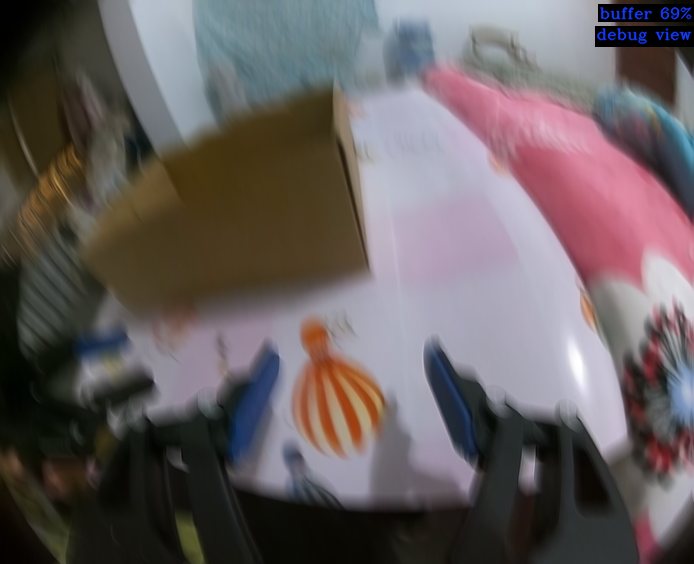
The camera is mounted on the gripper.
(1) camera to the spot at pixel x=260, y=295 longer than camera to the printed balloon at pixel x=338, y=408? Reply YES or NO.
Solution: YES
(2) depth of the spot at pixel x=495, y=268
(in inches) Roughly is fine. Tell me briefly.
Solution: Looks like 7 in.
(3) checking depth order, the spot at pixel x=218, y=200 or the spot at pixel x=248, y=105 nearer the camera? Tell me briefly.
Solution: the spot at pixel x=218, y=200
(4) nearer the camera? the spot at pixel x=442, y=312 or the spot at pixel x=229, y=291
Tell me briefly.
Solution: The spot at pixel x=442, y=312 is the nearer one.
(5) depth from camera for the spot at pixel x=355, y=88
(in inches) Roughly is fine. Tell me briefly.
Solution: Roughly 61 in from the viewpoint.
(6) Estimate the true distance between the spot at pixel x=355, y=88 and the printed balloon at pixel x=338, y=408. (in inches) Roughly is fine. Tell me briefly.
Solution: Around 81 in.
